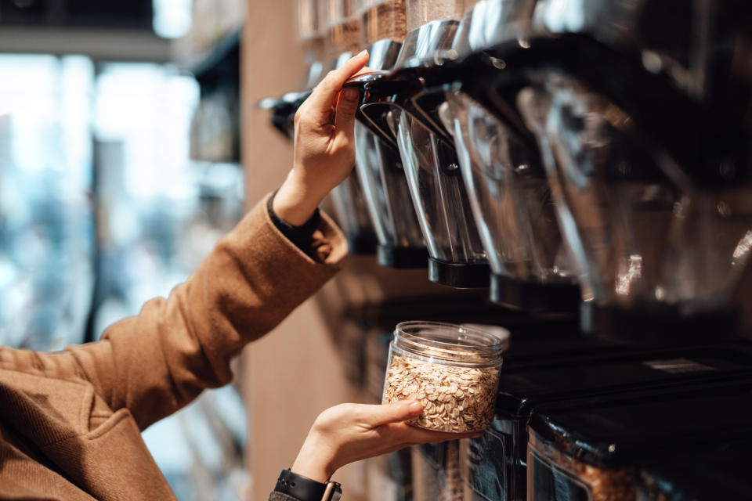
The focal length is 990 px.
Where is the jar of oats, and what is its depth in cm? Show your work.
Pixel: (444, 373)
Edges: (392, 339), (493, 406)
Apparent span = √((493 − 392)² + (406 − 339)²) = 121 px
Real span ≈ 10.8 cm
Distance = focal length × real span ÷ apparent span = 990 × 10.8 ÷ 121 = 88.4 cm
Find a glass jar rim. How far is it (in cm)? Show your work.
Pixel: (449, 344)
Edges: (394, 335), (502, 351)
Apparent span = √((502 − 394)² + (351 − 335)²) = 109 px
Real span ≈ 10.0 cm
Distance = focal length × real span ÷ apparent span = 990 × 10.0 ÷ 109 = 90.8 cm
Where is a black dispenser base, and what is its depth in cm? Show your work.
Pixel: (658, 324)
Edges: (581, 321), (736, 329)
Apparent span = √((736 − 581)² + (329 − 321)²) = 155 px
Real span ≈ 11.1 cm
Distance = focal length × real span ÷ apparent span = 990 × 11.1 ÷ 155 = 70.9 cm
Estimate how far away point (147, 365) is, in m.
1.160
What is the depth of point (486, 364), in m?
0.885
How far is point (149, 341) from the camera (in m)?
1.170
